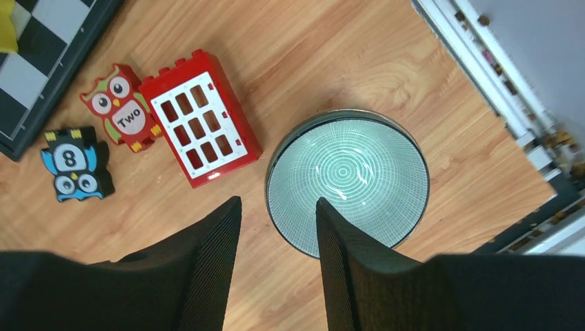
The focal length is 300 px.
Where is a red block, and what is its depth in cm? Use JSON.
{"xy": [190, 96], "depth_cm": 23.7}
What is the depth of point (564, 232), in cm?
28.2
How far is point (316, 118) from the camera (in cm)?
20.4
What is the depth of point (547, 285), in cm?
3.1
